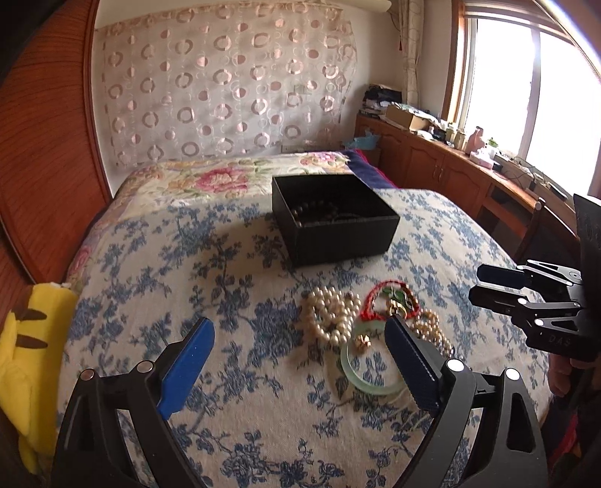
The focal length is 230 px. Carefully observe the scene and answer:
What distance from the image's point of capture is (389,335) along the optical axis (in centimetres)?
10.4

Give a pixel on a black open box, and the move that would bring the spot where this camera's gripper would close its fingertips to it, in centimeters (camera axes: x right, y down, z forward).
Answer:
[338,233], offset (4.0, -5.8, 10.8)

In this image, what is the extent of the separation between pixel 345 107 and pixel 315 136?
0.433 metres

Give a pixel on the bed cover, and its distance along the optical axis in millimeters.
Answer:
[225,262], 258 millimeters

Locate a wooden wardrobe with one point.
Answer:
(45, 149)

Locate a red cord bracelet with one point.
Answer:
(367, 316)

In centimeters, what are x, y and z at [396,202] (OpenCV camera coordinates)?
(18.3, -10.2, 40.5)

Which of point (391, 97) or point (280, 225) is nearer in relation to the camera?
point (280, 225)

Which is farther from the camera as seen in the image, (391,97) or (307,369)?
(391,97)

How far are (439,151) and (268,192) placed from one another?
1.189m

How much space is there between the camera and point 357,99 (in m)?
1.852

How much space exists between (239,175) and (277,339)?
108.5 cm

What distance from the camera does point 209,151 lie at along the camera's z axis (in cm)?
180.9

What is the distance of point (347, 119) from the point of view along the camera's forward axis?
1974mm

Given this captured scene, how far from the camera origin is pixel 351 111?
6.333 feet

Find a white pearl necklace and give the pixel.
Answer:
(331, 315)

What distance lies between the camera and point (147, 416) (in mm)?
42

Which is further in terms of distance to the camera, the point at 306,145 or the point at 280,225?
the point at 306,145

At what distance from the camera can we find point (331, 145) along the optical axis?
209.9 centimetres

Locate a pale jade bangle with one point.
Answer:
[347, 364]

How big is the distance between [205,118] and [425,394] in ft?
7.022

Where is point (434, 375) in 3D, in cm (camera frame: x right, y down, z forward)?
(4.6, 4.1, 6.2)

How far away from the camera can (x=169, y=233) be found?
0.959ft
